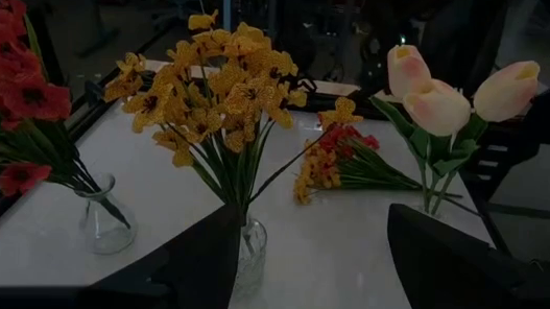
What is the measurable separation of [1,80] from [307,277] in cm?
37.2

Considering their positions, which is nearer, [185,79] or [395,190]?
[185,79]

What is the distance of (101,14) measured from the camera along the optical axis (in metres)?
3.830

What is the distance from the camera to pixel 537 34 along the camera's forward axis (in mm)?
4108

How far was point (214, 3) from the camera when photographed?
343.8 cm

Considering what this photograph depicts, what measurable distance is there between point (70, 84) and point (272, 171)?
250.6 cm

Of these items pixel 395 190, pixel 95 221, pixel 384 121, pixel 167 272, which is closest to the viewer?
pixel 167 272

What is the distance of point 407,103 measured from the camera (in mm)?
253

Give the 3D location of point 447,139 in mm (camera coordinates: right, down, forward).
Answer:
(146, -13, 280)

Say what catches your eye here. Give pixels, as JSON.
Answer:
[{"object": "small clear vase", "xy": [108, 222]}]

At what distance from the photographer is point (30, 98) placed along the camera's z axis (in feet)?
0.753

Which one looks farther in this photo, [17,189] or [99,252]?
[99,252]

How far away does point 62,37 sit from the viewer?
3225 millimetres

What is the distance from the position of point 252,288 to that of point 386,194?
0.971 ft

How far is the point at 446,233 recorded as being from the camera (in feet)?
0.263

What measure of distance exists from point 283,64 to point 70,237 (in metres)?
0.392

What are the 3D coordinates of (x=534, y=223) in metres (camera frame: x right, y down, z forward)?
(1.407, 0.375, 1.750)

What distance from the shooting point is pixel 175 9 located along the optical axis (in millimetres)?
3708
